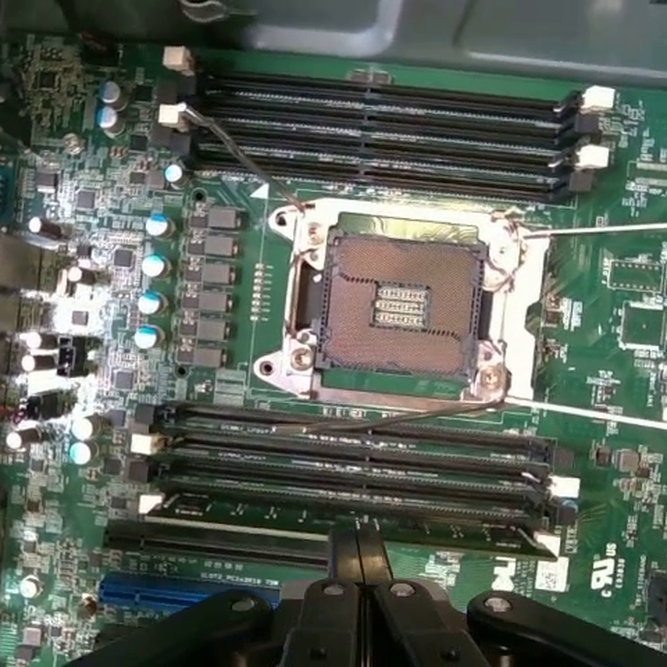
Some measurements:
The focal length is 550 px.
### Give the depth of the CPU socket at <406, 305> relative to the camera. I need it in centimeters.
Approximately 20.5 cm

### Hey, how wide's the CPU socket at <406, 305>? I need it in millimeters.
Approximately 58 mm

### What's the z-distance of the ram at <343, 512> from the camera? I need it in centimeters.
Approximately 20.3 cm

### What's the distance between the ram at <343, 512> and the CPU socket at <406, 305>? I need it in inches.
Approximately 3.2 in

